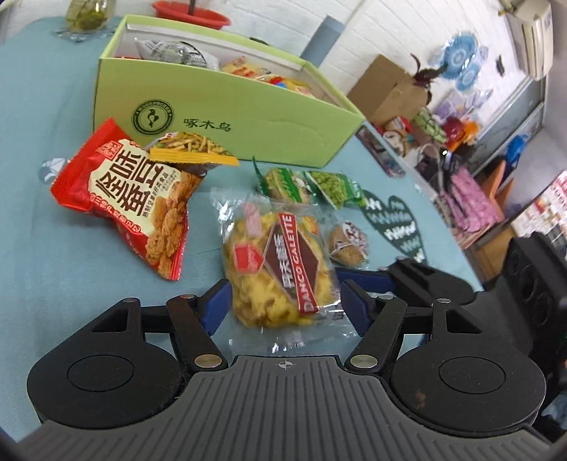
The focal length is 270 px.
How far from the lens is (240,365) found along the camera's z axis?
0.059 metres

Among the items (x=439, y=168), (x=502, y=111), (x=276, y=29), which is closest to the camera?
(x=276, y=29)

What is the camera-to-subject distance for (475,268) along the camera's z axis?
217.1 cm

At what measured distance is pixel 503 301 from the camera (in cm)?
13.7

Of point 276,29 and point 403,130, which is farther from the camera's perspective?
point 403,130

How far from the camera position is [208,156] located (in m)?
0.178

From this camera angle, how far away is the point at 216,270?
0.185 meters

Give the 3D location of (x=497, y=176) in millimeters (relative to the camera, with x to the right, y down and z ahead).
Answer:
(2227, -489, 2152)

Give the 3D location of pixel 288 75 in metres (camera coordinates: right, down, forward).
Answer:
(-0.002, -0.229, 0.367)

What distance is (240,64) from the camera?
26.8 centimetres

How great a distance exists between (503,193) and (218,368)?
3707mm

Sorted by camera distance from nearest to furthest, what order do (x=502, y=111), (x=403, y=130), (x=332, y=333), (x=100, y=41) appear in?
(x=332, y=333) → (x=100, y=41) → (x=403, y=130) → (x=502, y=111)

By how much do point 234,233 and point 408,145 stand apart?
890mm

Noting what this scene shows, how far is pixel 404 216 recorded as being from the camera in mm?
402

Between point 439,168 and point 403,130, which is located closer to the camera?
point 439,168

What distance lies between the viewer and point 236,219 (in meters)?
0.177

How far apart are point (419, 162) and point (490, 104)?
1.368 metres

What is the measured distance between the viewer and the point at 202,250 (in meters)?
0.189

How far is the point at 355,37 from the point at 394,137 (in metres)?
0.388

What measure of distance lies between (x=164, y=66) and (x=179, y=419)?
0.200 meters

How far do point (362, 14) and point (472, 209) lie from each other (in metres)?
1.112

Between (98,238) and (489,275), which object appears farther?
(489,275)

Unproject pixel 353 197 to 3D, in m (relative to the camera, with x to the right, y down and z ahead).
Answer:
(0.075, -0.029, 0.301)
